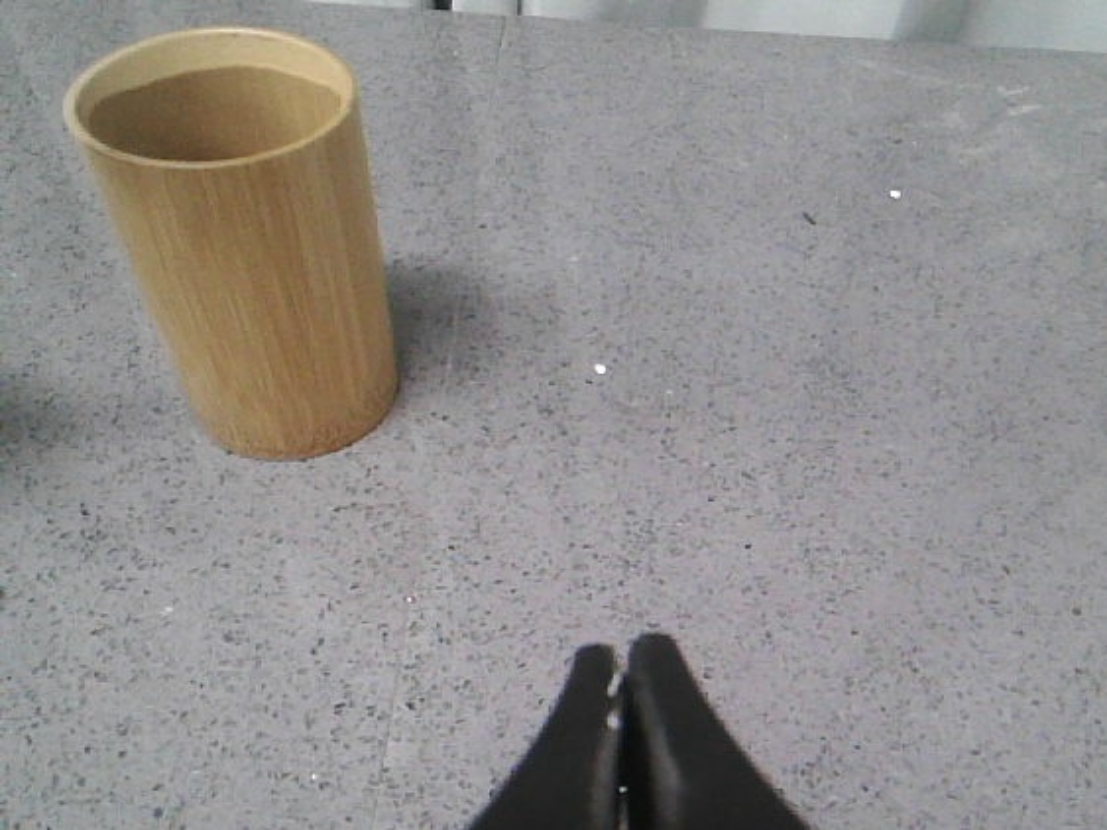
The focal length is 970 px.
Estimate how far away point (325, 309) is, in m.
0.320
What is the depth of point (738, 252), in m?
0.466
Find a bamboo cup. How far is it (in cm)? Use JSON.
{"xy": [221, 136], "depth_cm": 33.1}
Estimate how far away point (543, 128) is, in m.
0.524
